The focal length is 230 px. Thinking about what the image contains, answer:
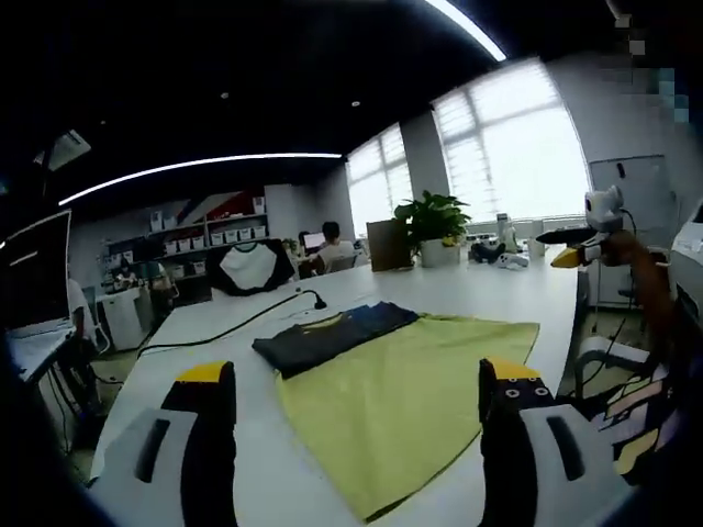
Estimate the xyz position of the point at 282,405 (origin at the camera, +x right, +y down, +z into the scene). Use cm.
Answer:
(-9.5, 17.9, 23.3)

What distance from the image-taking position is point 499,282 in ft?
2.02

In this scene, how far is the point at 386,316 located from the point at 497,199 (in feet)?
7.94

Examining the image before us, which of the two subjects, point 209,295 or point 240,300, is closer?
point 240,300

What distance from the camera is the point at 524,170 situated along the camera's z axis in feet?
6.04

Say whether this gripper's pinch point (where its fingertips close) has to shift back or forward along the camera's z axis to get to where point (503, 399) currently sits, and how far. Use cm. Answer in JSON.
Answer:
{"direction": "back", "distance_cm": 6.2}

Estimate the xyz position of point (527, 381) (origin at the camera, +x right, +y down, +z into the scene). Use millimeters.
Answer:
(71, 51, 68)

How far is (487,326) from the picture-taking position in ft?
1.16

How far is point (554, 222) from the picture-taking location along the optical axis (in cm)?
165.0

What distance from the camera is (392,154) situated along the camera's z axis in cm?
346.3

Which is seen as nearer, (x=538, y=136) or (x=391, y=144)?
(x=538, y=136)

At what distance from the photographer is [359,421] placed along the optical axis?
0.653ft

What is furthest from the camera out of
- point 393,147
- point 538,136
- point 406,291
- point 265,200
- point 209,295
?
point 265,200

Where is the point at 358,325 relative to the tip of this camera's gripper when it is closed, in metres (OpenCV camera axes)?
(0.000, 0.086, 0.347)

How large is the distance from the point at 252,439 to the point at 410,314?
1.271ft

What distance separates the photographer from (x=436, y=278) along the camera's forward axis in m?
0.82

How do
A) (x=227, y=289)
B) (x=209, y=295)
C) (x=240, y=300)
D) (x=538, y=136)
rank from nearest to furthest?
(x=240, y=300)
(x=227, y=289)
(x=538, y=136)
(x=209, y=295)

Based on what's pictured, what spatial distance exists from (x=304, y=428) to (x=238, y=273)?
41.65 inches

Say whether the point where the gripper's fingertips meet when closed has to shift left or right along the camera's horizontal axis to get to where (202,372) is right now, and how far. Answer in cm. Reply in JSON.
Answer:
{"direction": "left", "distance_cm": 7.2}

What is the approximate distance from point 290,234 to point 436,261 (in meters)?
4.71

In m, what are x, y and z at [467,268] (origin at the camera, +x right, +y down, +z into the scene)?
(0.456, 0.033, 0.904)

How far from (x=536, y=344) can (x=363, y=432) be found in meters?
0.28

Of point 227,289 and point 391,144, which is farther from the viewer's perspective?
point 391,144

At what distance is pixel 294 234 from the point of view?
17.514ft

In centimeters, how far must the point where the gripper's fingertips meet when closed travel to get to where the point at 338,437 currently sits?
13.5

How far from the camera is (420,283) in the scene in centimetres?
77.5

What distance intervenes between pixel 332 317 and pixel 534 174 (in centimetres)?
245.4
